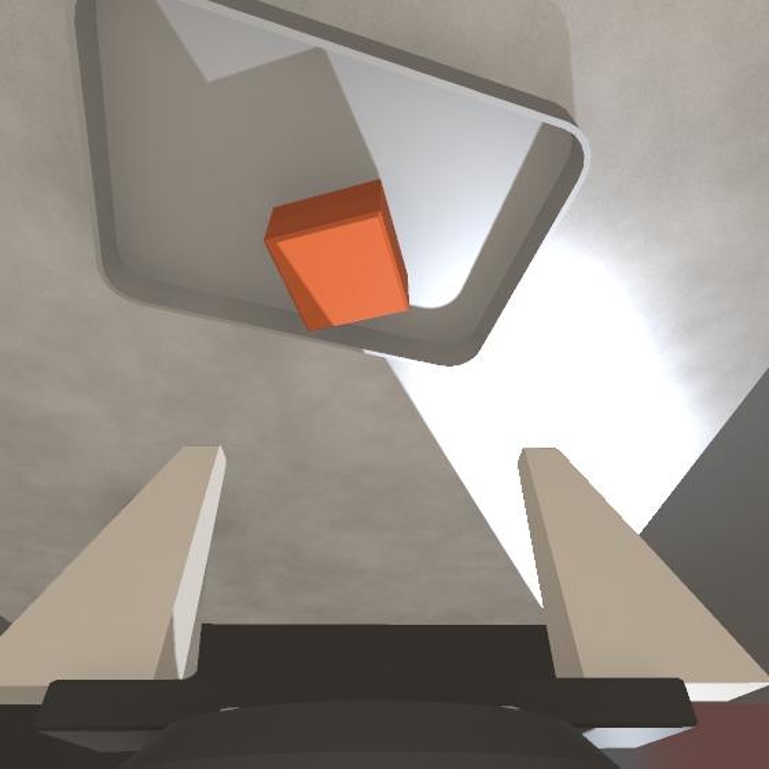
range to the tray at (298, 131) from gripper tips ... 13 centimetres
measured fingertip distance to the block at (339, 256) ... 9 centimetres
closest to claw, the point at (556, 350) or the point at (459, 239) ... the point at (459, 239)
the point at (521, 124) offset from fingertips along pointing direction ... 12 centimetres
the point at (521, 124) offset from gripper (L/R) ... right by 5 centimetres
